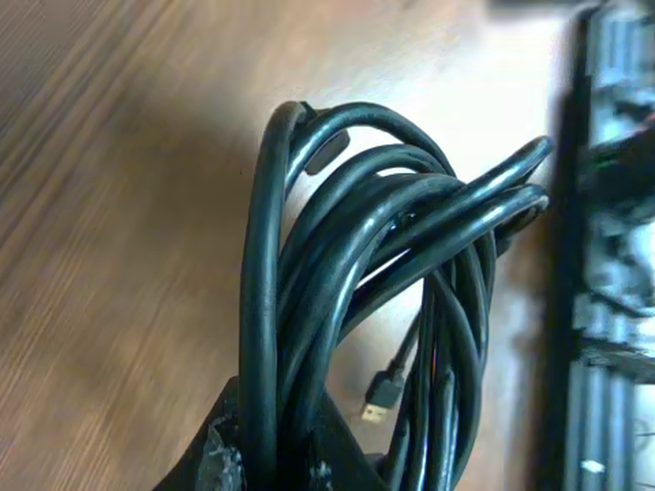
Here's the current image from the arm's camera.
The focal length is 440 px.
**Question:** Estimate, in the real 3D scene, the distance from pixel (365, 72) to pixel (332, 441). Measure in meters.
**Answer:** 0.292 meters

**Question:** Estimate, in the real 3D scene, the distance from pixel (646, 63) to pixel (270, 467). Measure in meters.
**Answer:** 0.503 meters

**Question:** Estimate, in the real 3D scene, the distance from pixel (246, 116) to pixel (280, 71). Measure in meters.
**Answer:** 0.044 meters

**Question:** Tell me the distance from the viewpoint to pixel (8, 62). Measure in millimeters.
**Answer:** 214 millimeters

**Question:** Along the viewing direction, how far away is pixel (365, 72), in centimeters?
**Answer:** 31.6 centimeters

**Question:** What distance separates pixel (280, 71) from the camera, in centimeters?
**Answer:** 28.5 centimeters

